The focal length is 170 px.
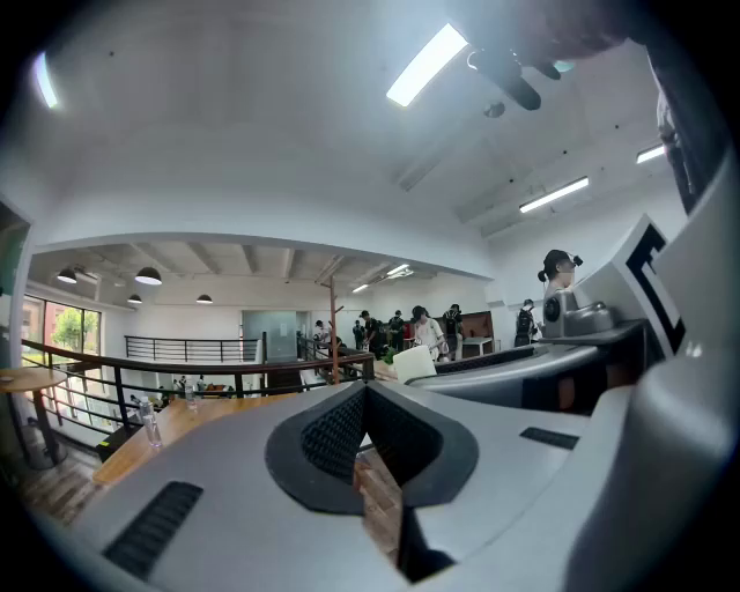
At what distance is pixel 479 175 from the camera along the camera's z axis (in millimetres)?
2130

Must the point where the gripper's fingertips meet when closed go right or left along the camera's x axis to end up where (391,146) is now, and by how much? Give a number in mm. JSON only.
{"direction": "right", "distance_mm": 302}

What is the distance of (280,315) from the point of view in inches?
246.35

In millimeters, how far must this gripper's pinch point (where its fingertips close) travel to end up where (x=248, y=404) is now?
1389

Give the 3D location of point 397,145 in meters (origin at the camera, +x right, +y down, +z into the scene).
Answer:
(0.384, -1.967, 1.840)

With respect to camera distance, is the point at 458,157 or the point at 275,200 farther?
the point at 458,157

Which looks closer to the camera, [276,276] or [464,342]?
[464,342]

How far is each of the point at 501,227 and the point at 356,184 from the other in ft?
10.588

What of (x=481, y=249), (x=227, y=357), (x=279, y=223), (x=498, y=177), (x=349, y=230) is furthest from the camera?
(x=227, y=357)

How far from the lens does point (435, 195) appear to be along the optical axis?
2655 millimetres

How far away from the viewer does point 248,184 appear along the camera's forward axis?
1368 millimetres

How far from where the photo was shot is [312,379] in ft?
12.563

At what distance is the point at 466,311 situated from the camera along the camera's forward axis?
13.507ft

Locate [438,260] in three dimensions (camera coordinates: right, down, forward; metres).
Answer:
(1.039, -0.516, 2.421)

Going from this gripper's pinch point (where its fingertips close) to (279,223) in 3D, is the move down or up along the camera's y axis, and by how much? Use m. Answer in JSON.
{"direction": "up", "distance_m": 0.727}

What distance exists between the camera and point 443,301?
4.675m

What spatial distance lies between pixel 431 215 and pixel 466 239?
3.206 feet

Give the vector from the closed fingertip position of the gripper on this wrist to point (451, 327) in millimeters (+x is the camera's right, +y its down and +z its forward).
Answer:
(1824, 644, 3462)

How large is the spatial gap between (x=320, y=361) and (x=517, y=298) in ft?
13.022

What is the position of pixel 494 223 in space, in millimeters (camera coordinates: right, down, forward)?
(2770, -1584, 3175)

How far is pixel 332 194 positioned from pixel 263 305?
5.058 m

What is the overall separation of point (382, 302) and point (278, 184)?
17.425ft

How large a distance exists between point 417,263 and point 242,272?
18.630ft

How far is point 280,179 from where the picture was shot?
1.547 meters

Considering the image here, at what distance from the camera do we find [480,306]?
3829 millimetres

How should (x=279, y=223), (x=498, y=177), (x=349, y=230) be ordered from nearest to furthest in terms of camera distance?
(x=279, y=223), (x=349, y=230), (x=498, y=177)

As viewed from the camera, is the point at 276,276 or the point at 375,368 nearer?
the point at 375,368
